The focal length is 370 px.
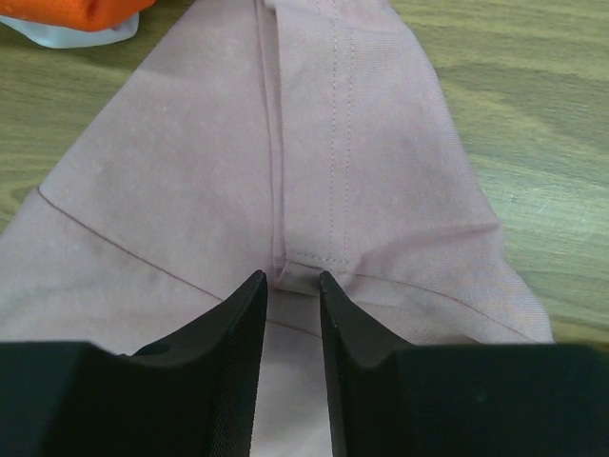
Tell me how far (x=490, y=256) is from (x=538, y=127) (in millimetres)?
53

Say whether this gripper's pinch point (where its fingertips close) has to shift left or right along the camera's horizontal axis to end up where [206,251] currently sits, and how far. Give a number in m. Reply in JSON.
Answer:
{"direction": "left", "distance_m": 0.036}

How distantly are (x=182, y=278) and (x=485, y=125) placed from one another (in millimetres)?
138

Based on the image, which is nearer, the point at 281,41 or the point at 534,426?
the point at 534,426

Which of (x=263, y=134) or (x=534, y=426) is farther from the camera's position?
(x=263, y=134)

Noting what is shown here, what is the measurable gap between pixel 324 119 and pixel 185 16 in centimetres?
6.8

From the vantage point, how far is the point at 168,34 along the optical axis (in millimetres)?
146

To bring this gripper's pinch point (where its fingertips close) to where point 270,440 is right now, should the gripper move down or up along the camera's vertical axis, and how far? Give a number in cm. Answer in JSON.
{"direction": "down", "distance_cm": 7.2}

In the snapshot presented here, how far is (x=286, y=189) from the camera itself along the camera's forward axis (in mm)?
149

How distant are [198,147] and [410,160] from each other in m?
0.085

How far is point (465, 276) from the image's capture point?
0.467 feet

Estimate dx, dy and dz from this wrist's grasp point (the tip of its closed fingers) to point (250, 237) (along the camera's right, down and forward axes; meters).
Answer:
(-0.017, -0.017, 0.006)

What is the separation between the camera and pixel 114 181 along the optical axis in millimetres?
155

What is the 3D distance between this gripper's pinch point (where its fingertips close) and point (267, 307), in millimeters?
18

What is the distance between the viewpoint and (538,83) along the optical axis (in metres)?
0.140

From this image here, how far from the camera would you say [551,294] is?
0.494ft

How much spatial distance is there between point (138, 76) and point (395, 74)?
0.336 ft

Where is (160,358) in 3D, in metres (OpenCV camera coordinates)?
(-0.026, 0.022, 0.066)

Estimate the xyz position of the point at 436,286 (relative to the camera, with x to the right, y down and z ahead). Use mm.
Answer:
(50, 20, 143)

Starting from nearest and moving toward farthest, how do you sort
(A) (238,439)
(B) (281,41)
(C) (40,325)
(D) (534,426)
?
(D) (534,426), (A) (238,439), (B) (281,41), (C) (40,325)

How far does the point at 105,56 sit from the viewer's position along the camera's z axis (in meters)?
0.150

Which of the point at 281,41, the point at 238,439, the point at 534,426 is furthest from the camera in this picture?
the point at 281,41

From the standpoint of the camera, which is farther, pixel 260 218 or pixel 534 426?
pixel 260 218

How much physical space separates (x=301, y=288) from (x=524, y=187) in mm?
97

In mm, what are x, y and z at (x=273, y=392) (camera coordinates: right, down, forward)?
(-14, 69, 159)

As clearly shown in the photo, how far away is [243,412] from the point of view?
0.096 meters

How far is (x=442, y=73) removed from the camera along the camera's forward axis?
0.142 metres
